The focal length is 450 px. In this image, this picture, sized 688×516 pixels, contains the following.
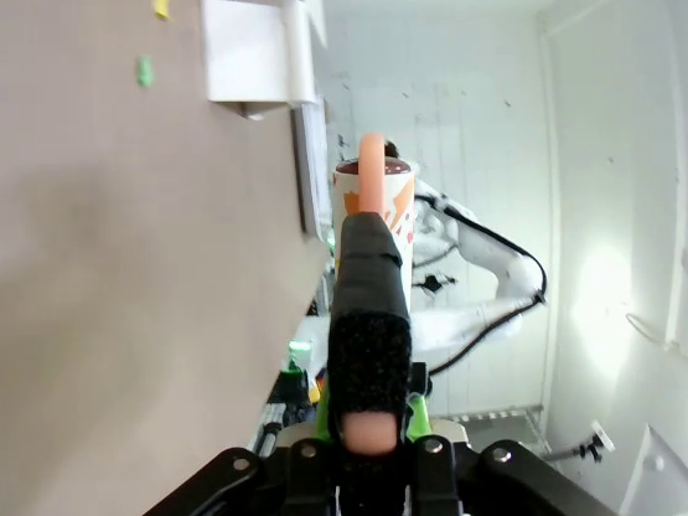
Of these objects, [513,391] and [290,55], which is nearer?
[290,55]

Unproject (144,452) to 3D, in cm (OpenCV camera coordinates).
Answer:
(-11.9, 11.7, 23.3)

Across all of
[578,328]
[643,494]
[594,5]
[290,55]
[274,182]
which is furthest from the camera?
[578,328]

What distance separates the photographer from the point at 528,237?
387.5 cm

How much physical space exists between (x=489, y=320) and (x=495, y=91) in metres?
3.167

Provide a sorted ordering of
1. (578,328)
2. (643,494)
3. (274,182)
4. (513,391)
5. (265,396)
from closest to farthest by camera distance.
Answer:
(265,396) → (274,182) → (643,494) → (578,328) → (513,391)

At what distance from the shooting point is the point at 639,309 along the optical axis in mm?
2432

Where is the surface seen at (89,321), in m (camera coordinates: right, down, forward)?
(-0.128, 0.033, 0.200)

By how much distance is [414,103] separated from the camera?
373.4 centimetres

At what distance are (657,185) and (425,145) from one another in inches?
81.68

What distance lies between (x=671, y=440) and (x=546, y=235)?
227.9cm

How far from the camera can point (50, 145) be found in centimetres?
17.3

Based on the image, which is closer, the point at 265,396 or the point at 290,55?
the point at 290,55

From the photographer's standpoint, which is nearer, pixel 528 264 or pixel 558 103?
pixel 528 264

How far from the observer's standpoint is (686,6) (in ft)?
4.977

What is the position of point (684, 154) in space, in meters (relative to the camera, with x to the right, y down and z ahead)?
(1.800, -0.534, 1.841)

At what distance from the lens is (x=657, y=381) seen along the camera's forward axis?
2185 millimetres

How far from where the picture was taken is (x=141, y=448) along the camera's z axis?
0.761 feet

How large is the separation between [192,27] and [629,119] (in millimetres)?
2877

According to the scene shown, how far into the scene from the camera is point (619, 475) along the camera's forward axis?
2.491 metres

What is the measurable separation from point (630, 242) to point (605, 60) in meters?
1.239

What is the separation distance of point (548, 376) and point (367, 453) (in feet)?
15.047

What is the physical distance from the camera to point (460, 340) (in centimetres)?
109.4
